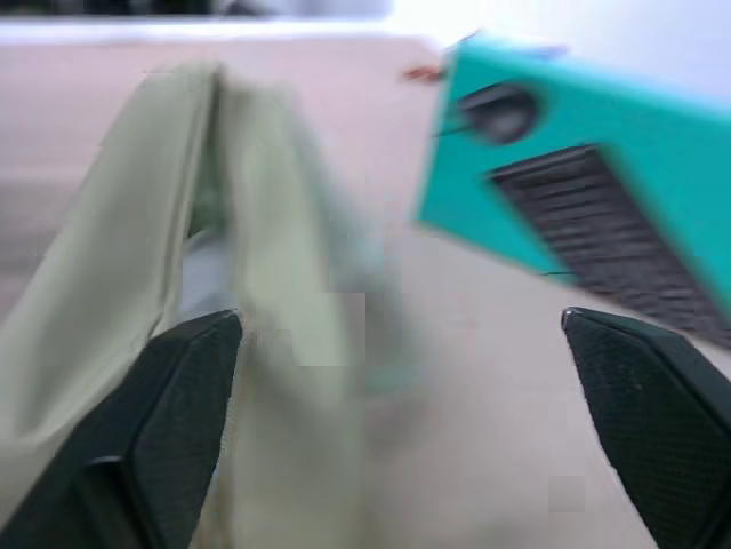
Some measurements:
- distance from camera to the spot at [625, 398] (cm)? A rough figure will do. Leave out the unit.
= 8
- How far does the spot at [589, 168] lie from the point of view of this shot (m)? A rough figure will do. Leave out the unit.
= 0.32
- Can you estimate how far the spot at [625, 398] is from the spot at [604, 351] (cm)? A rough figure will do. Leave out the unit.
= 1
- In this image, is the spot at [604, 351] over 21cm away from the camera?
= no
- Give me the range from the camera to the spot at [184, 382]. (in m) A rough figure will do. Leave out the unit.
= 0.07
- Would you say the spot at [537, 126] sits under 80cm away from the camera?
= yes
